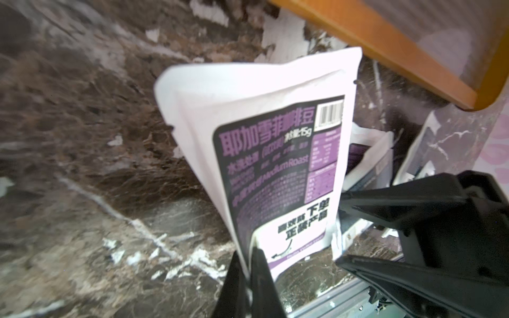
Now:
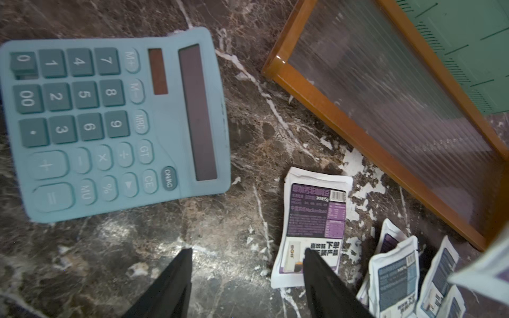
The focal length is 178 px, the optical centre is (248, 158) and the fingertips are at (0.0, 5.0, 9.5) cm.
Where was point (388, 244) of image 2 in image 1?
[354, 157]
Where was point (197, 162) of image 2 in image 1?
out of view
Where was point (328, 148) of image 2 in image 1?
[219, 24]
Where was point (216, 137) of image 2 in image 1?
out of view
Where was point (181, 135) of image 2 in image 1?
out of view
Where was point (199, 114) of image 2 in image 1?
out of view
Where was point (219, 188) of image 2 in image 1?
out of view
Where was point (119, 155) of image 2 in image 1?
out of view
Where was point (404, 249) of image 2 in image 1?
[375, 156]
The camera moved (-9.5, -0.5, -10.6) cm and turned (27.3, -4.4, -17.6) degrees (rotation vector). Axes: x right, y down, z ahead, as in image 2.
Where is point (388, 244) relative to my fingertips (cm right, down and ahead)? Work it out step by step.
In image 1: (354, 157)
Lens distortion: small, but non-square pixels can throw off triangulation
Depth ≈ 24.3 cm
Right of the camera ≈ 19.2 cm
Down from the camera ≈ 11.1 cm
Offset = (right, down, depth) − fingertips = (19.2, 11.1, 24.3) − (0.0, 5.0, 9.5) = (19.2, 6.1, 14.8) cm
Between the fingers? no
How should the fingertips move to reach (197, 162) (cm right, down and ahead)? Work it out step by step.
In image 1: out of view, so can't triangulate
Depth ≈ 13.9 cm
Right of the camera = (x − centre x) × depth ÷ focal length = (197 − 248) × 13.9 ÷ 178 = -4.0 cm
Down from the camera = (y − centre y) × depth ÷ focal length = (162 − 158) × 13.9 ÷ 178 = 0.3 cm
Offset = (right, down, depth) − fingertips = (-4.0, 0.3, 13.9) − (0.0, 5.0, 9.5) = (-4.0, -4.7, 4.4) cm
Between the fingers? no
